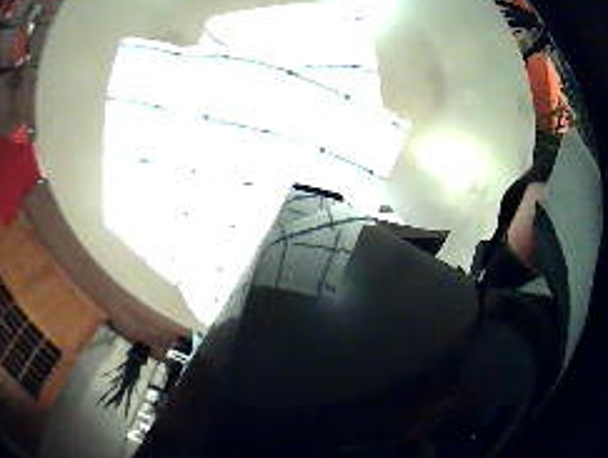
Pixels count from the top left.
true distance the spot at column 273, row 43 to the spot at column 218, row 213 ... 19 cm.
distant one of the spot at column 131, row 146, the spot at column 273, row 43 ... The spot at column 131, row 146.
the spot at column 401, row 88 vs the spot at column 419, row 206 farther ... The spot at column 419, row 206.
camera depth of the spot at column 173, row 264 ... 25 cm.
